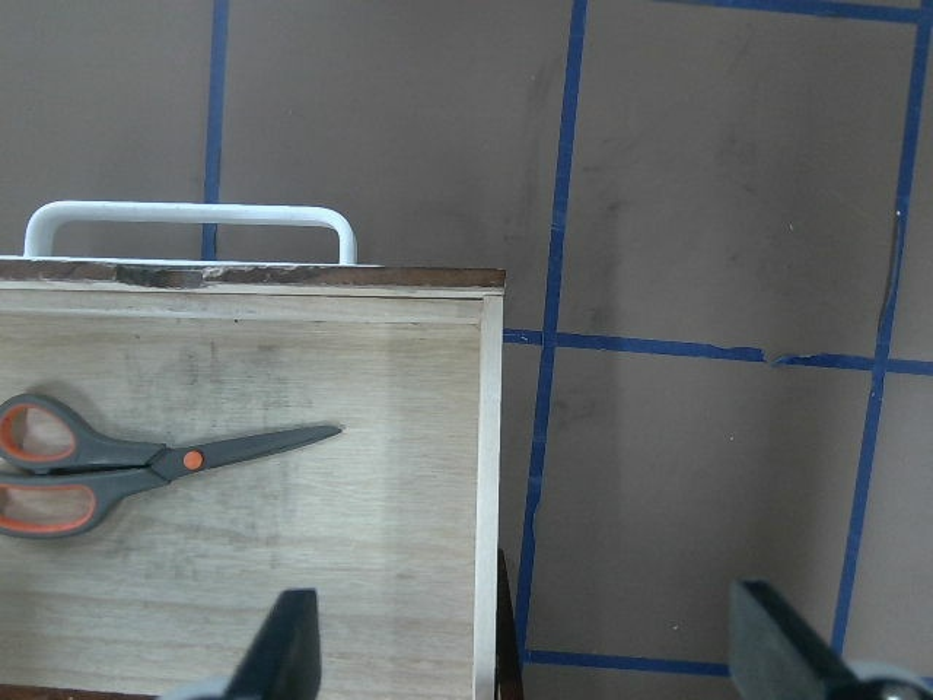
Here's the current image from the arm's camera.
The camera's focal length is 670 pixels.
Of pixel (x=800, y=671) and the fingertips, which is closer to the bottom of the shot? Pixel (x=800, y=671)
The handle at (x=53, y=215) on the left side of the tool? Yep
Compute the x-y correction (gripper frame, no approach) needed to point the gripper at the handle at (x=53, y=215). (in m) 0.224 m to the left; 0.110 m up
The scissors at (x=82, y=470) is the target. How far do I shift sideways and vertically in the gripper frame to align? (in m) 0.221 m to the left; 0.025 m down
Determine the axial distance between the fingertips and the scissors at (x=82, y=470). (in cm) Approx. 20.1 cm
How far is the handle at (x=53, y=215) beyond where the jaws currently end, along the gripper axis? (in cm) Approx. 19.2 cm
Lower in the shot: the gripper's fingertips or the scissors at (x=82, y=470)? The gripper's fingertips
